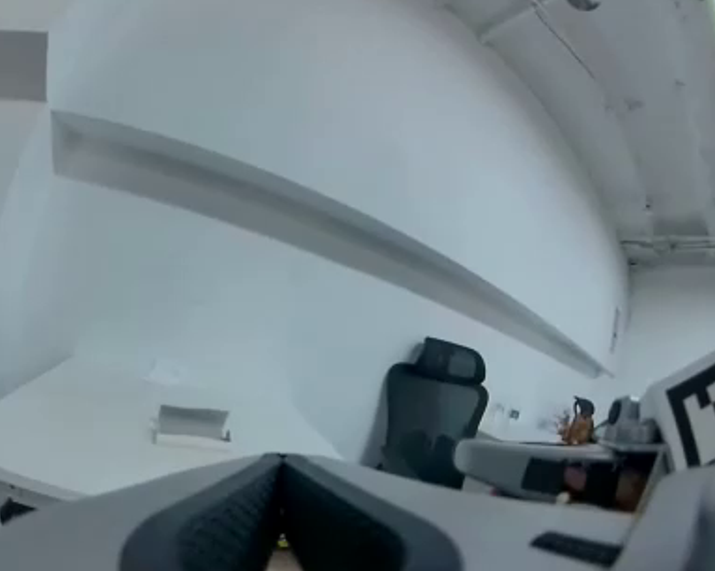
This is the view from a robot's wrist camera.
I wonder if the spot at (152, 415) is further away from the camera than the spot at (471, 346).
No

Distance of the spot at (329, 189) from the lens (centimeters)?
Close to 88.5 cm.

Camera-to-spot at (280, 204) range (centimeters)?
It's roughly 95.5 cm from the lens.

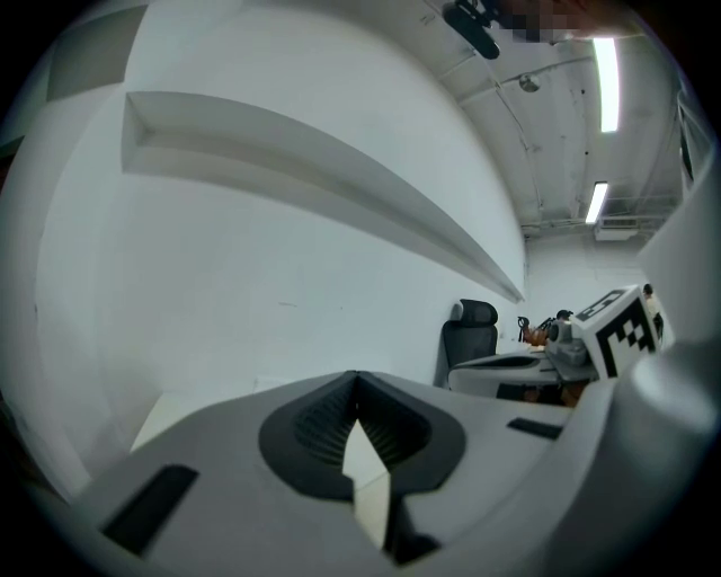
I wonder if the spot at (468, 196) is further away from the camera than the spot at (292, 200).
Yes

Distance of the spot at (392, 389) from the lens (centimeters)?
Close to 8.1 cm.

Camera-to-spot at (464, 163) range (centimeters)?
It's roughly 81.4 cm from the lens.

